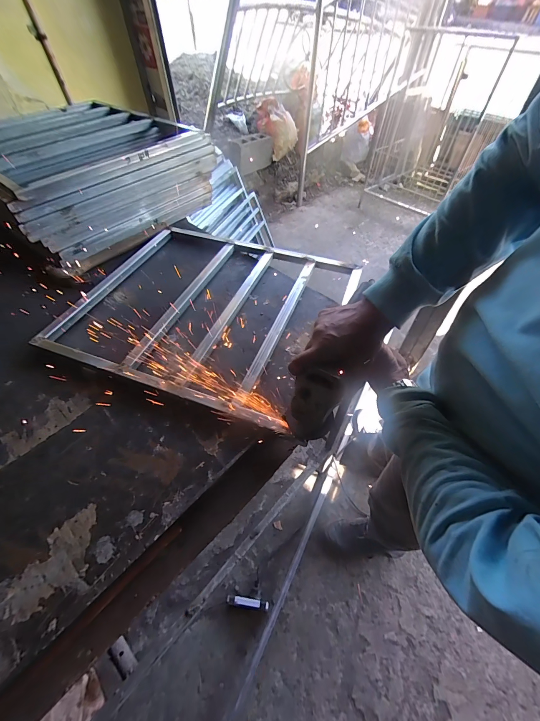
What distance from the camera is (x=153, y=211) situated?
0.845 m

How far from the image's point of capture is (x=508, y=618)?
181mm

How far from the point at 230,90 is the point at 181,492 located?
2811mm

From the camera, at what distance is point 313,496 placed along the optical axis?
1.129 meters

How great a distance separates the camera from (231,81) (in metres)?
2.161

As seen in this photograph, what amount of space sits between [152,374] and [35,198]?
17.61 inches

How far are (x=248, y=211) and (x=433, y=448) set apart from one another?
1917 millimetres

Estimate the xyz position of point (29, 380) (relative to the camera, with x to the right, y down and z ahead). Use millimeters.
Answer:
(-437, 37, 546)

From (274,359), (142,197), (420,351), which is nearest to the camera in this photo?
(274,359)

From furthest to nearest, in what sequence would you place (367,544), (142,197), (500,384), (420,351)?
(420,351), (367,544), (142,197), (500,384)

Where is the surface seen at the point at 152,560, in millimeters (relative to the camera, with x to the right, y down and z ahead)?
(-155, 264, 398)

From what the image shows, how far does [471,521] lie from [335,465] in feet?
3.194

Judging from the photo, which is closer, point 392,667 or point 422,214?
point 392,667

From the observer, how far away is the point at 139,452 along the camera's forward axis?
0.465 m

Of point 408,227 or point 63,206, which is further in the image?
point 408,227

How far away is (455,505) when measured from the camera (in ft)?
0.916

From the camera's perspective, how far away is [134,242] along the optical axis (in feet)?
2.694

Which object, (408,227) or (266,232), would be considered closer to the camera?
(266,232)

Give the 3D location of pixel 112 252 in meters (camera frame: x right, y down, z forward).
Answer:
(-0.413, -0.283, 0.791)

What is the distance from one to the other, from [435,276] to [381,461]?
2.954 ft

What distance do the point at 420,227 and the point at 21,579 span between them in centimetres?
65.2

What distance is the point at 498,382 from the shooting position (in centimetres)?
26.8

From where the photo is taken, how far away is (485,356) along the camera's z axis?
286 millimetres
